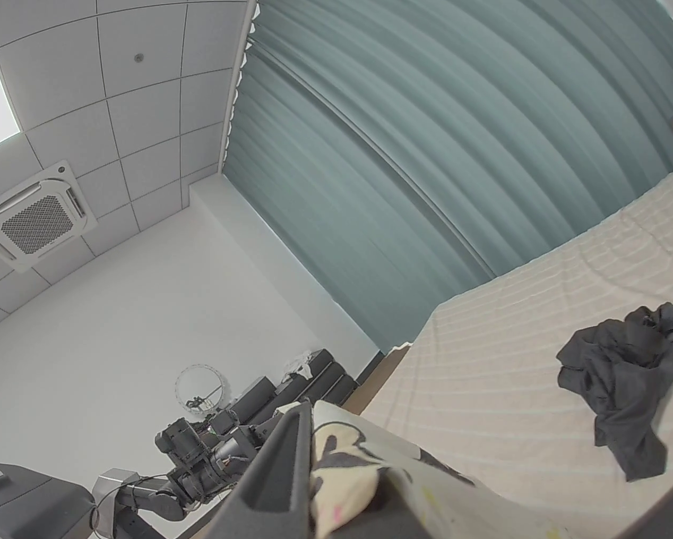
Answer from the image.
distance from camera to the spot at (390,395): 1.248 metres
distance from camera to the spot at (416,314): 2.366 metres
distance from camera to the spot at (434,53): 1.183 metres
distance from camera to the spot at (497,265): 1.651 metres
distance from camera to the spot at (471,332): 1.182 metres
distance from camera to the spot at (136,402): 2.092 metres
